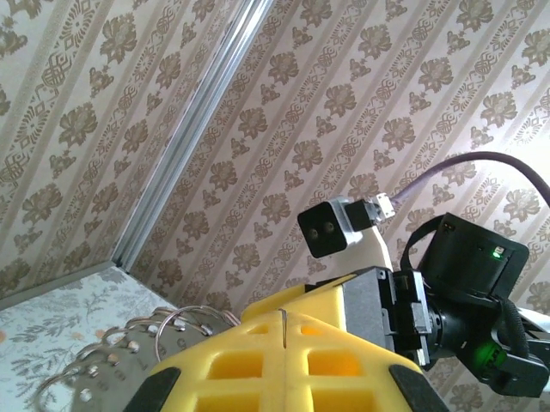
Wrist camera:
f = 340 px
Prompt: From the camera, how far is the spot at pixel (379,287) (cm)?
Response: 21

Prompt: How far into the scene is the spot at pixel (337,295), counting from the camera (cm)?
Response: 18

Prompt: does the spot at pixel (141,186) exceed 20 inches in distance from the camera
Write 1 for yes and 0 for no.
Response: 1

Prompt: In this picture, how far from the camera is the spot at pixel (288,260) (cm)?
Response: 75

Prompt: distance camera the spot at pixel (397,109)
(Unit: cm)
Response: 69

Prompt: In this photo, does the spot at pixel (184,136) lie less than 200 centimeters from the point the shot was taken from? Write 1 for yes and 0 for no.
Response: 1

